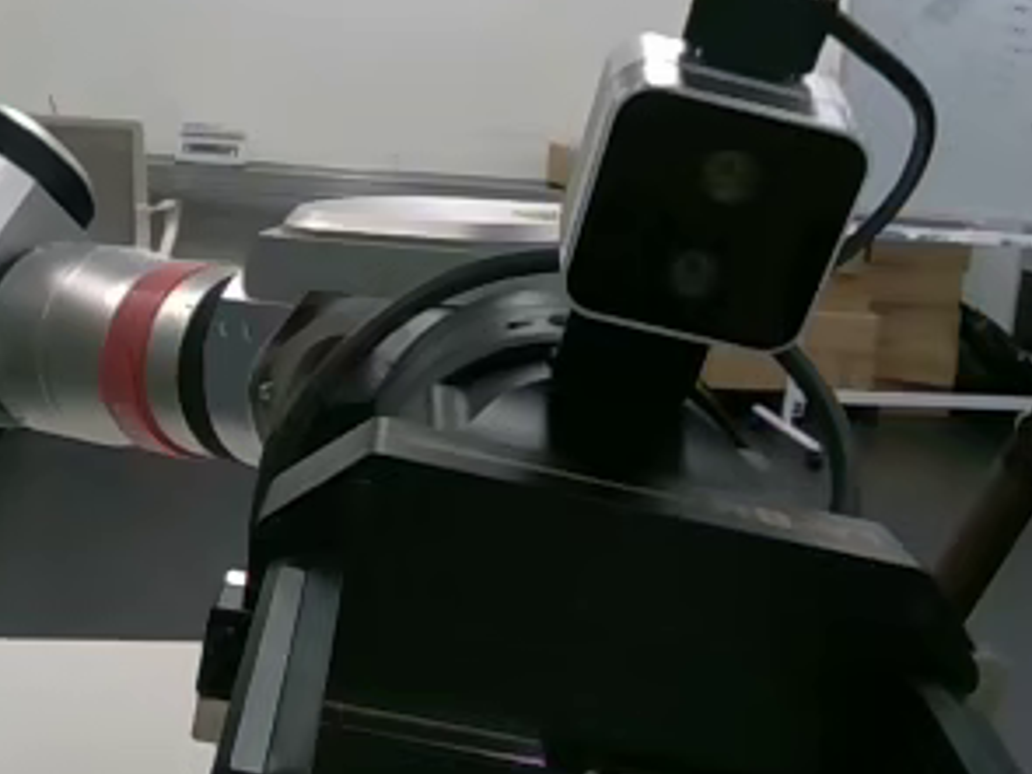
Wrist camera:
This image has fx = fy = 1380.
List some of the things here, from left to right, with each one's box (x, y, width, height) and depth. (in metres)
cardboard box: [854, 242, 115, 66], 4.988 m
cardboard box: [875, 301, 84, 88], 5.045 m

